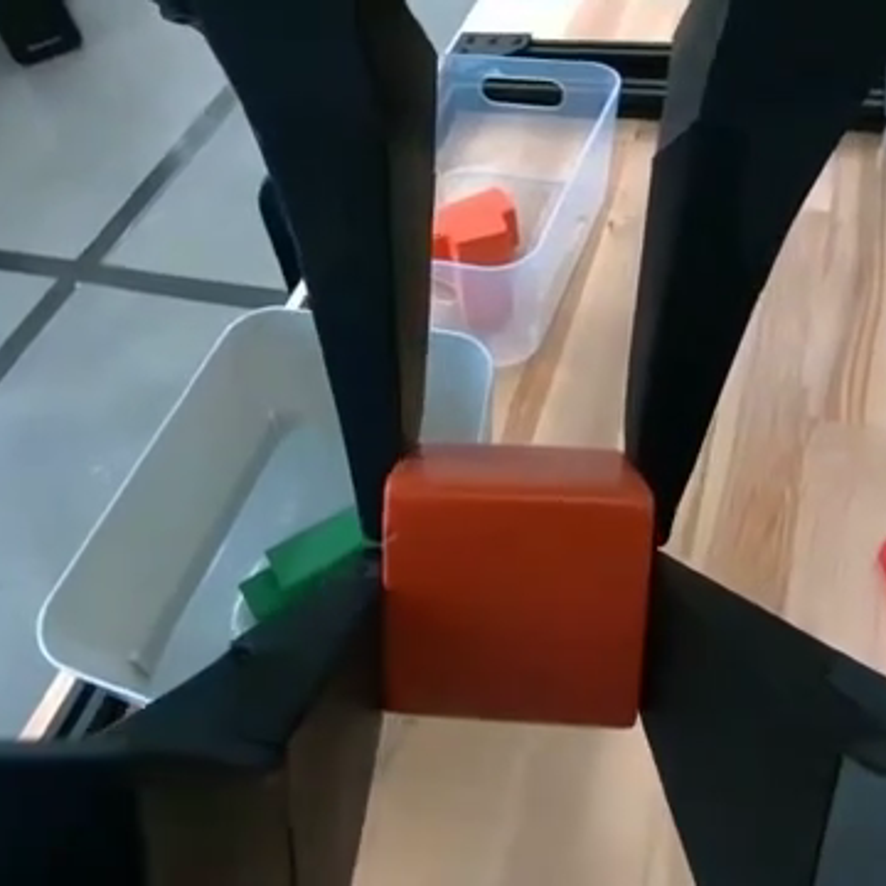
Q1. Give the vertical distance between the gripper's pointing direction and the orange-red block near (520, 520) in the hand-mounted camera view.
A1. Jog 1.7 cm up.

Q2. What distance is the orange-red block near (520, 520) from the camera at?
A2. 9.0 cm from the camera.

